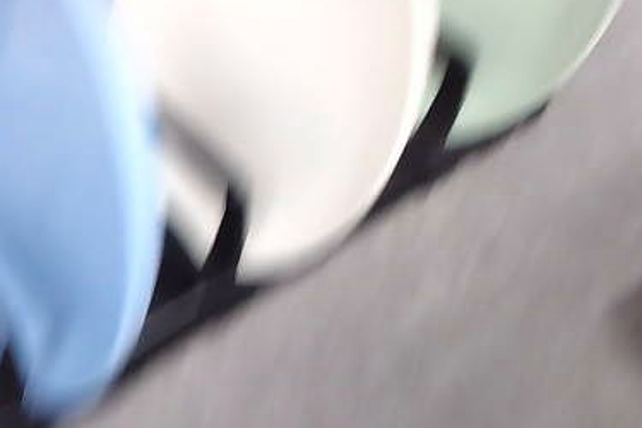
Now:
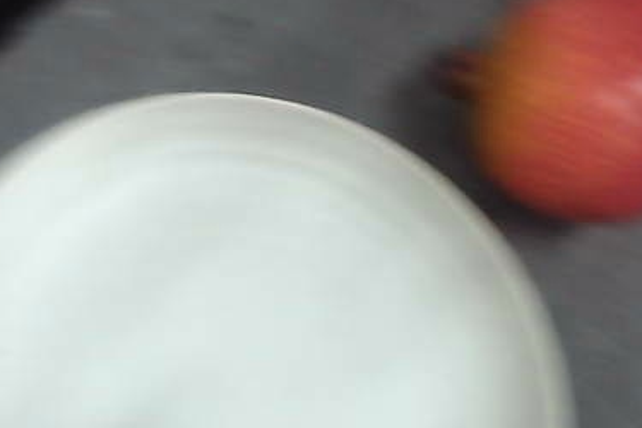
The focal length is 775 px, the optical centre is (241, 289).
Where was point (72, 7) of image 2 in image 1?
[348, 255]
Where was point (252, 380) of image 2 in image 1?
out of view
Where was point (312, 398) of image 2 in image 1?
out of view
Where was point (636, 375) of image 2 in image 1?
out of view
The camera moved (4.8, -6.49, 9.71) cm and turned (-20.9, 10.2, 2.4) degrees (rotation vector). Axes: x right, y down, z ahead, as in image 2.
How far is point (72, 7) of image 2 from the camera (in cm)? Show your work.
Match in image 1: (348, 255)
Lens distortion: small
Without the rotation = (348, 255) rotated by (20.9, -10.2, -2.4) degrees = (203, -48)
Parallax in x = 203 - 72 = 131 px
Pixels from centre = 203 - 241 = -38 px
Depth = (focal length * move right - pixels from centre * move ahead) / parallax = (775 * 4.8 - (-38) * 9.71) / 131 = (3720 - (-368.98)) / 131 = 4088.98 / 131 = 31.2 cm
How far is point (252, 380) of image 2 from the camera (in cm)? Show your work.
Match in image 1: out of view, so can't triangulate
Estimated depth ~ 26.9 cm
